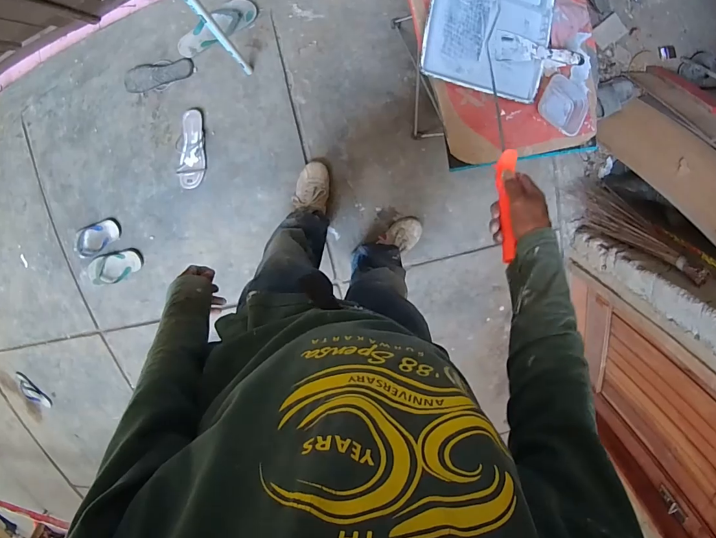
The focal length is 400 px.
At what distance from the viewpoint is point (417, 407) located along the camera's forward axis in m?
0.319

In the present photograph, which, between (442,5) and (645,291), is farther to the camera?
(645,291)

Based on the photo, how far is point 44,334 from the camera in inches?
50.78

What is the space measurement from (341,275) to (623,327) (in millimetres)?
1034

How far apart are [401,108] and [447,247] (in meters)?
0.487

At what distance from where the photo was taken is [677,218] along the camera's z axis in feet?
3.305

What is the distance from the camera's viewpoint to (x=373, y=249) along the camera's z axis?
3.913 ft

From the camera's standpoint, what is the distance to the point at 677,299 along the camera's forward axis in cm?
80.6

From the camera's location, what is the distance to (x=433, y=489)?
0.238 metres

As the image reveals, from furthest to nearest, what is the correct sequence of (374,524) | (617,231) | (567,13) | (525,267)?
(617,231) > (567,13) > (525,267) > (374,524)

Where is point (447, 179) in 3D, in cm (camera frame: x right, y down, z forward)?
(29.2, -28.8, 125.4)

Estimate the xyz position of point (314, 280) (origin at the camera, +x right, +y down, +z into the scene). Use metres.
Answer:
(-0.059, 0.016, 0.541)

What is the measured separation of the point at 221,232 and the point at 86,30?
2.925 ft

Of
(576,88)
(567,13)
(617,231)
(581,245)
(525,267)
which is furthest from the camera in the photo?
(581,245)

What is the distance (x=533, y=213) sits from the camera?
1.492 ft

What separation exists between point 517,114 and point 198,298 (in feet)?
2.386

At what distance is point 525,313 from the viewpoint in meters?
0.441

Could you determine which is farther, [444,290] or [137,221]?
[444,290]

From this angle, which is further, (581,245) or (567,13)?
(581,245)

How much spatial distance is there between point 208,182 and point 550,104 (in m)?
1.010

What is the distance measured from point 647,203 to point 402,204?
890 mm

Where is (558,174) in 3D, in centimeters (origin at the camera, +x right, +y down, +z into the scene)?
(71.2, -32.5, 126.5)

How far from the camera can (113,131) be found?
1083 millimetres
